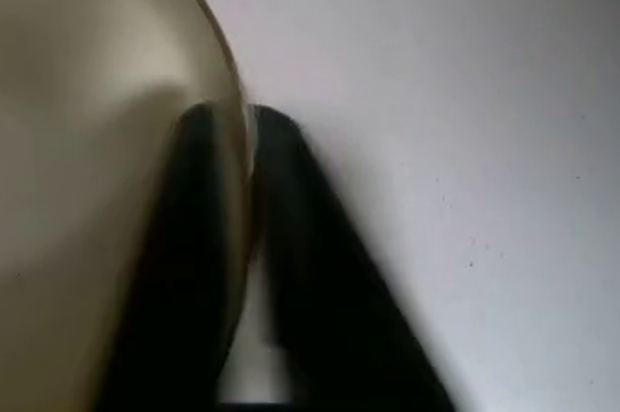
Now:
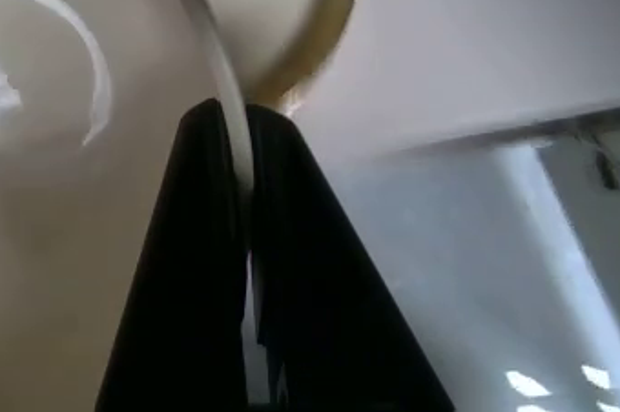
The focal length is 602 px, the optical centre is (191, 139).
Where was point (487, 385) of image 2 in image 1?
out of view
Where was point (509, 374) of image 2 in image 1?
out of view
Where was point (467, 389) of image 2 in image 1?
out of view
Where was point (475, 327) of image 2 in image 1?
out of view
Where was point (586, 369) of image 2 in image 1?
out of view
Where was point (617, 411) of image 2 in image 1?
out of view
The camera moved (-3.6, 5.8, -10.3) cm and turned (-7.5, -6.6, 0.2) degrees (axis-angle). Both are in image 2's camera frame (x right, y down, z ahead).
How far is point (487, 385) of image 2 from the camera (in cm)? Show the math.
Match in image 1: out of view, so can't triangulate
Depth: about 59.2 cm
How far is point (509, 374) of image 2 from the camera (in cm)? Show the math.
Match in image 1: out of view, so can't triangulate
Depth: about 58.8 cm
